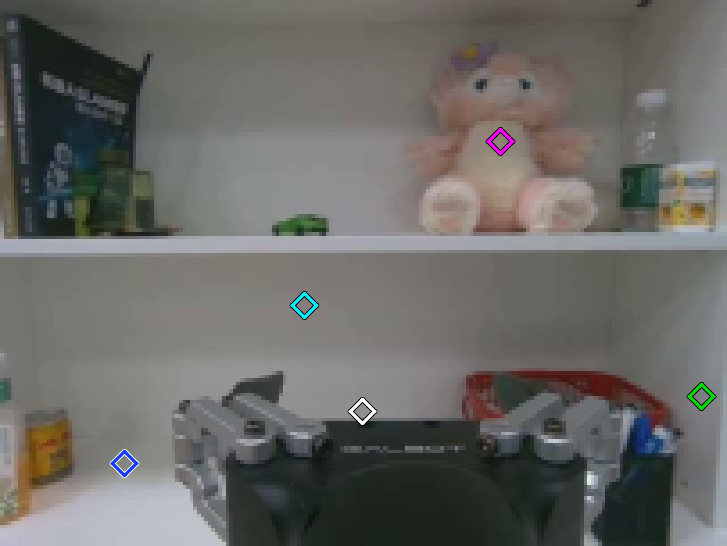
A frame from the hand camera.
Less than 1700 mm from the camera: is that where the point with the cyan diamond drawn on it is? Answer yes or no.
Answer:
yes
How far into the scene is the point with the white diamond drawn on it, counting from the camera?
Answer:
The distance between the lens and the point with the white diamond drawn on it is 750 mm.
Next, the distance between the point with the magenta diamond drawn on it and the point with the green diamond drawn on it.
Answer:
A string stretched from the point with the magenta diamond drawn on it to the point with the green diamond drawn on it would measure 396 mm.
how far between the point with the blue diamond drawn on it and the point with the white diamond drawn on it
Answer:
The straight-line distance between the point with the blue diamond drawn on it and the point with the white diamond drawn on it is 378 mm.
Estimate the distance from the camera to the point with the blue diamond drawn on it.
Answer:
The distance from the camera to the point with the blue diamond drawn on it is 679 mm.
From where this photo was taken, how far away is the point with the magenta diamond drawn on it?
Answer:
Along the camera's viewing axis, the point with the magenta diamond drawn on it is 580 mm out.
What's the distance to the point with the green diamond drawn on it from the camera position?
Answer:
In camera coordinates, the point with the green diamond drawn on it has a depth of 531 mm.
